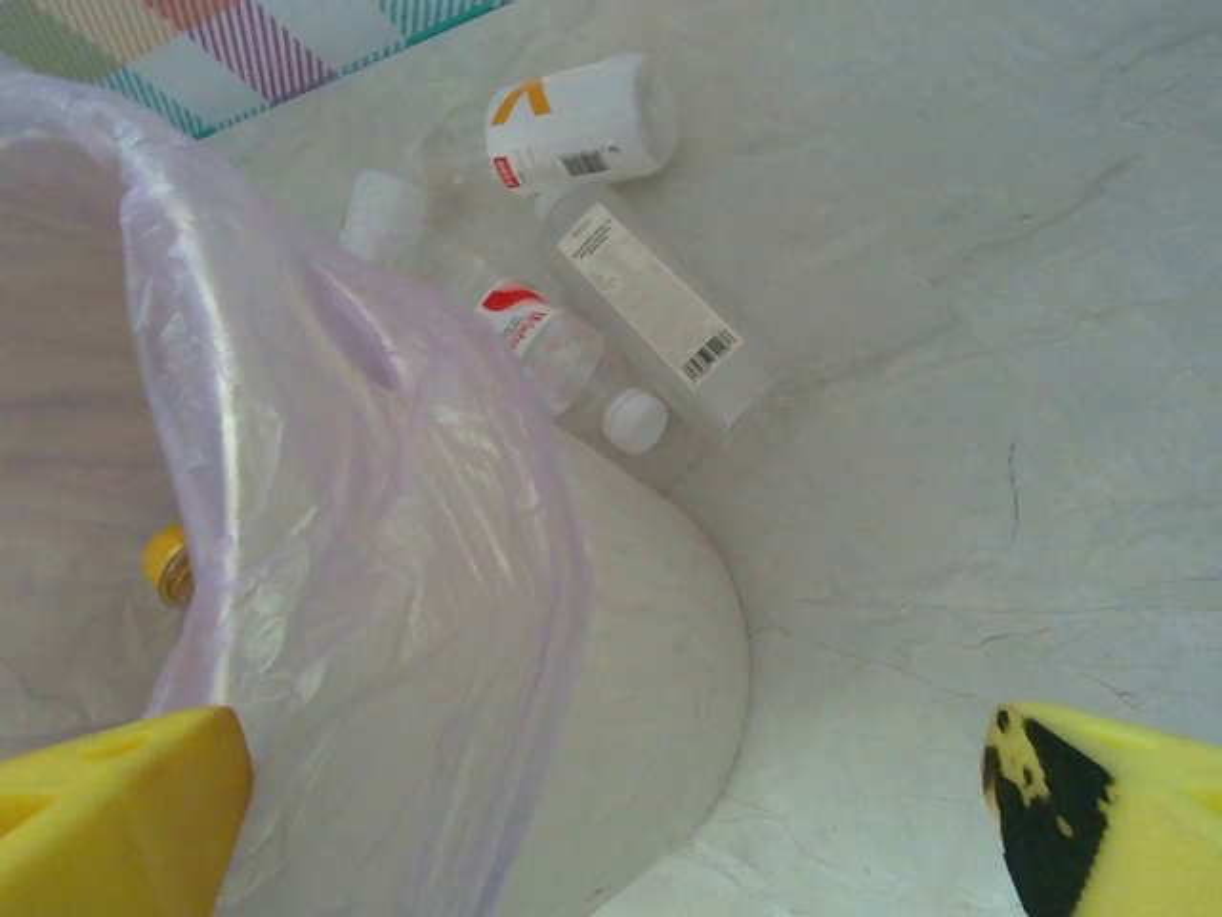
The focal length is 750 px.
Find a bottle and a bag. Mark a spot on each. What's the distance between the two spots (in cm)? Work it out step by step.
Bottle: pixel (596, 123), depth ≈ 40.9 cm
Bag: pixel (388, 612), depth ≈ 11.5 cm
Difference across the image ≈ 21.0 cm
Depth difference = 40.9 − 11.5 = 29.4 cm
Total distance = √(difference across the image² + depth difference²) = √(21.0² + 29.4²) = 36.1 cm
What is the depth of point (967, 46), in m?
0.385
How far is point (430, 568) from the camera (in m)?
0.124
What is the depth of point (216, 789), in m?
0.087
